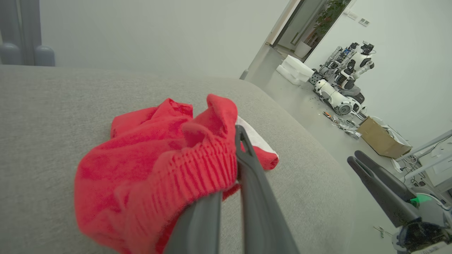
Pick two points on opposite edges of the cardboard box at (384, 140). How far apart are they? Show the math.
Actual size ≈ 67.6 cm
Edge pixels: (363, 120), (401, 156)
Size in pixels = √((401 - 363)² + (156 - 120)²) = 52 px
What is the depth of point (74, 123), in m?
0.190
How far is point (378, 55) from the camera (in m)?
2.827
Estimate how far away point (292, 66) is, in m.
2.392
